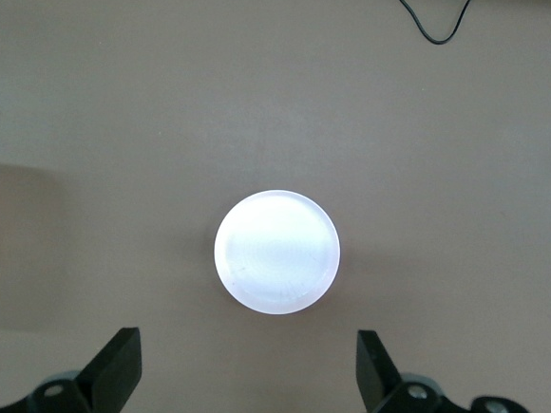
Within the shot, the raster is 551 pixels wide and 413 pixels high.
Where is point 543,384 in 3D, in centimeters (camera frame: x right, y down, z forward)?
(41.3, 27.5, 56.0)

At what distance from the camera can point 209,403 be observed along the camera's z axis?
1.890 ft

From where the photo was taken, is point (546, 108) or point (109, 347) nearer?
point (109, 347)

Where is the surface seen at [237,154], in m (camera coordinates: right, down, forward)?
(-0.056, -0.078, 0.551)

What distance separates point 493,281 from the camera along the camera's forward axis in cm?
55.2

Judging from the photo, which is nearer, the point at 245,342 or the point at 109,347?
the point at 109,347

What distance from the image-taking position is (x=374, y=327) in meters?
0.562

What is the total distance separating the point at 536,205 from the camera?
0.544m

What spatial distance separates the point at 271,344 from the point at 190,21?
0.503m

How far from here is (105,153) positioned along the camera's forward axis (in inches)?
21.93

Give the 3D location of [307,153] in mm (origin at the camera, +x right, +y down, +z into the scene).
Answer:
(47, -79, 548)

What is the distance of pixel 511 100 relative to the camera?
0.535 meters

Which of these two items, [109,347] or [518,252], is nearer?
[109,347]

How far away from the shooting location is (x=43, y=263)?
0.570 meters

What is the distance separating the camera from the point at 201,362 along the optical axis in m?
0.573

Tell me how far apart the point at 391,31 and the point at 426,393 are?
546 mm

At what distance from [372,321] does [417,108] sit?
32.7 cm

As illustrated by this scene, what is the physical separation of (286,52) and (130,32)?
234mm

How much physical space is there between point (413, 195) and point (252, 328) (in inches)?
12.52

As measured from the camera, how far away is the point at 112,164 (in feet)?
1.830

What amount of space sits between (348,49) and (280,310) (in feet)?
1.311
